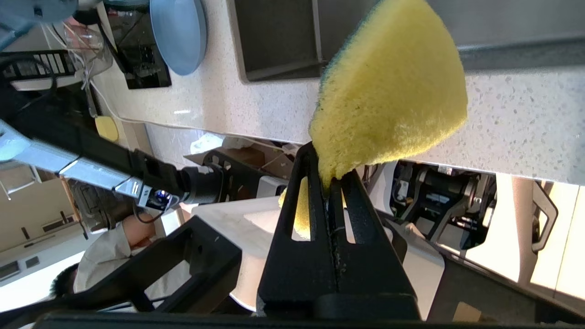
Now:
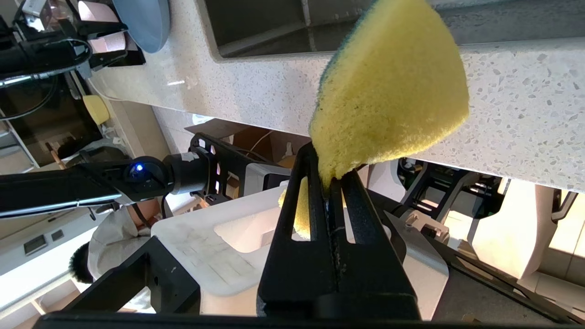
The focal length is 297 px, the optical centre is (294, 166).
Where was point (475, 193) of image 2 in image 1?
[462, 227]
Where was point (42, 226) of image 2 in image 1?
[16, 252]
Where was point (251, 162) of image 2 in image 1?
[264, 175]
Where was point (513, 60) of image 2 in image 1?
[489, 81]
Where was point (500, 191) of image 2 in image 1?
[484, 223]
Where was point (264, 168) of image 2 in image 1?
[276, 181]
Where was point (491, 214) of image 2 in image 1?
[477, 245]
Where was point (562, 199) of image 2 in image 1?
[540, 230]
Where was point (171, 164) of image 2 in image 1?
[188, 174]
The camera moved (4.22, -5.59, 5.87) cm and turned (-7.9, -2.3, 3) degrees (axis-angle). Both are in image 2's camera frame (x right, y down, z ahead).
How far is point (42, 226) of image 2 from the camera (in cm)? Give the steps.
Same point in image 1: (16, 252)
Lens distortion: small
Without the rotation = (16, 252) rotated by (7.9, 2.3, -3) degrees = (49, 220)
Disparity in x = 49 − 42 = 7 px, too small to triangulate
Estimated depth ≈ 315.8 cm
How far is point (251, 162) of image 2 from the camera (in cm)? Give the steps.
Same point in image 1: (264, 175)
Lens distortion: small
Without the rotation = (264, 175) rotated by (7.9, 2.3, -3) degrees = (275, 135)
Disparity in y = 135 − 162 = -27 px
Pixels from centre = 135 − 166 = -31 px
Depth = (focal length × move down − pixels from centre × move ahead) / disparity = (297 × (-5.59) − (-31) × 5.87) / (-27) = (-1660.23 − (-181.97)) / (-27) = -1478.26 / (-27) = 54.8 cm
